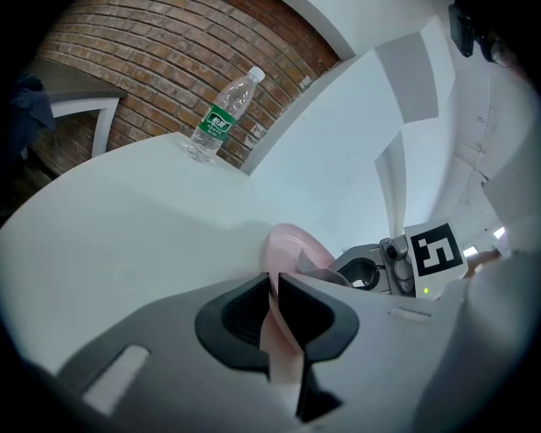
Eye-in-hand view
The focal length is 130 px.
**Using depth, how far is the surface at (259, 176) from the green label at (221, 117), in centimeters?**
It comes to 24.0 centimeters.

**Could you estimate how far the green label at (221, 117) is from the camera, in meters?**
0.201 meters or so.

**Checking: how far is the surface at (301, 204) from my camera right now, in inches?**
Looks like 21.7 inches.

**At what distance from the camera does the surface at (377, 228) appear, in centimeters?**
I'd say 136.7 centimeters.

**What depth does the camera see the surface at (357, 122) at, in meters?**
The surface at (357, 122) sits about 0.375 meters away.

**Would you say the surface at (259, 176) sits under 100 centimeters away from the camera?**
yes

